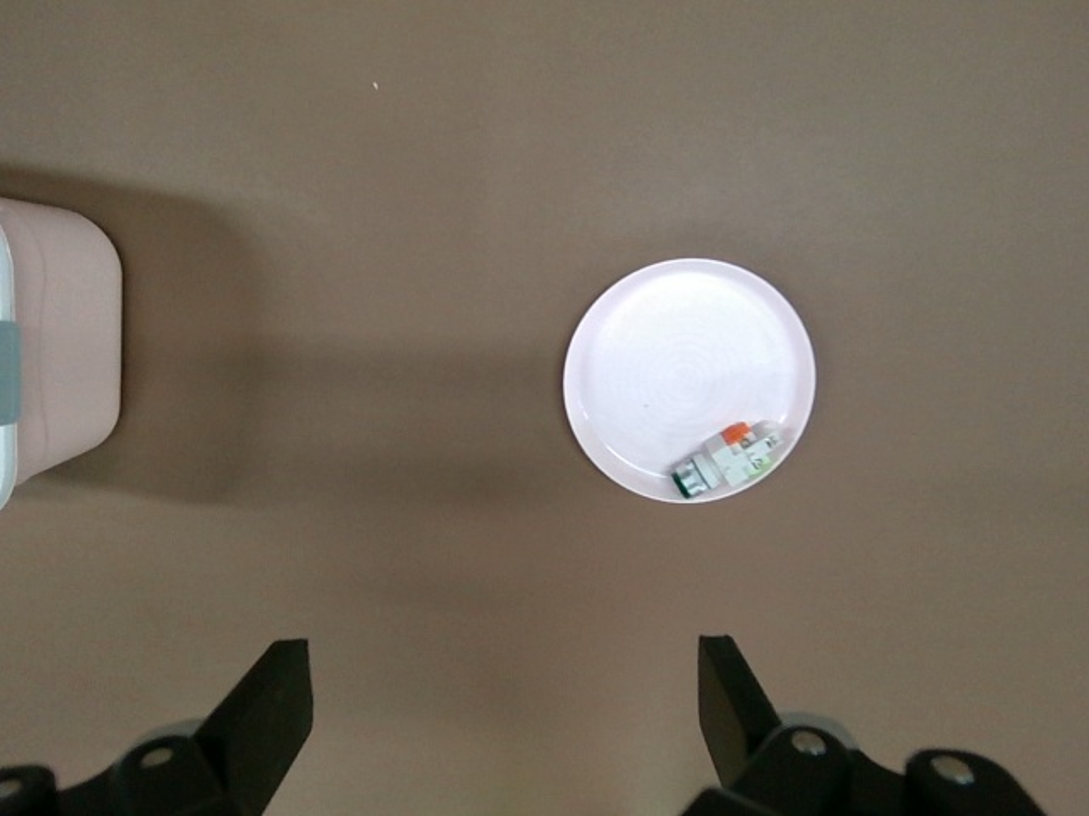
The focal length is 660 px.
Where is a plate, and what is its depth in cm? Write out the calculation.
Position in the image: (693, 347)
Edge pixels: (564, 380), (814, 380)
Size in pixels = 814 - 564 = 250 px
Actual size ≈ 18.5 cm
Distance from the camera = focal length · actual size / size in pixels = 660 · 18.5 / 250 = 48.8 cm
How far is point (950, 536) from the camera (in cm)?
51.2
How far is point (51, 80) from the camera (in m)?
0.503
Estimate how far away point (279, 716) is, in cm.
13.1
